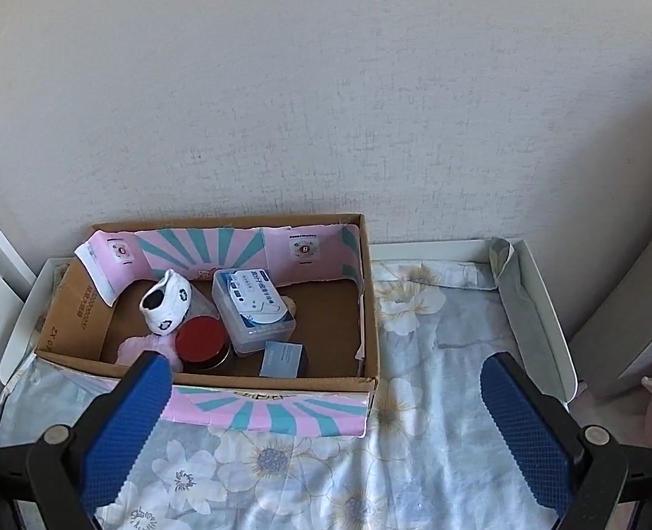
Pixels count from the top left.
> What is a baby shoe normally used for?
Covering a baby's foot
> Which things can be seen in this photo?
An open cardboard box holding a small white shoe, a red-lidded jar, a clear plastic case, a small blue box and a fluffy pink item sits on a floral cloth, between two blue-padded gripper fingers and in front of a pale wall.
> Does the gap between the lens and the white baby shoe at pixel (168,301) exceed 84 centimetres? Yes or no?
no
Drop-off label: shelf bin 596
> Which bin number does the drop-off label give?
Bin 596
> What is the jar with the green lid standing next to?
No jar has a green lid; it's red.
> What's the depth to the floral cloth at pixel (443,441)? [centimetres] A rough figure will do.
32 centimetres
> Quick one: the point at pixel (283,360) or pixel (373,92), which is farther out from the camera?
the point at pixel (283,360)
